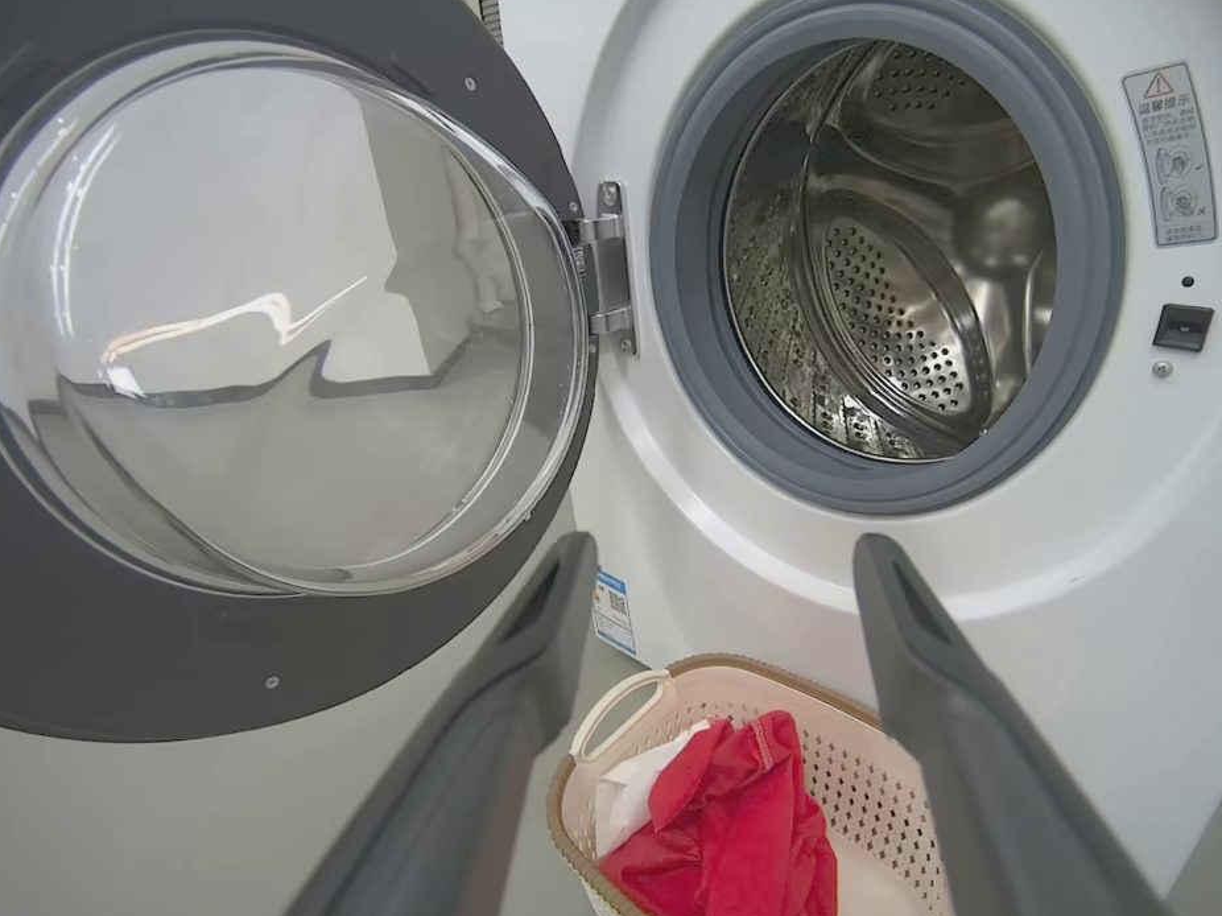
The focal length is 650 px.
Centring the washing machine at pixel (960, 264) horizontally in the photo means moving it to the left.
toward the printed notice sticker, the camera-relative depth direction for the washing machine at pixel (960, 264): closer
